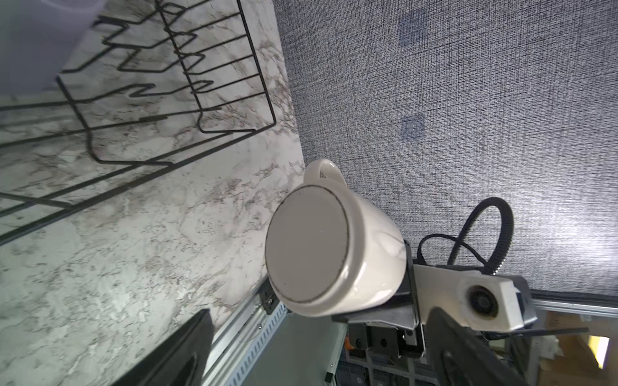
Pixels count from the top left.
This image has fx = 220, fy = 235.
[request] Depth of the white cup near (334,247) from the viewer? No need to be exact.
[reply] 12 centimeters, roughly.
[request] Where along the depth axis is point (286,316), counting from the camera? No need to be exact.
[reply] Point (286,316) sits about 57 centimeters away.
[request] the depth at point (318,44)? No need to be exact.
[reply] 65 centimeters, roughly.
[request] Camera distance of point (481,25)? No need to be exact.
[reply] About 51 centimeters.
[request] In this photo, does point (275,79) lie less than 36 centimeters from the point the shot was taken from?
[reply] Nope.
